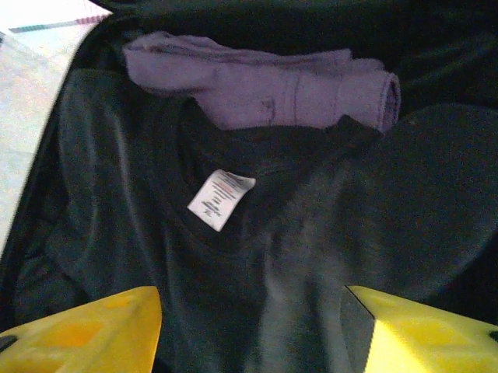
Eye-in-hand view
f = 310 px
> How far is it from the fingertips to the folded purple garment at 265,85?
Roughly 20 cm.
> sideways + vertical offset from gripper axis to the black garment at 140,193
8 cm to the left, 4 cm down.
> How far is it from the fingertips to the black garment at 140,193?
Roughly 17 cm.
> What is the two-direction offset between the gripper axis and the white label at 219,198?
2 cm to the left, 3 cm down.
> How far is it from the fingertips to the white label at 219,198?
Roughly 13 cm.
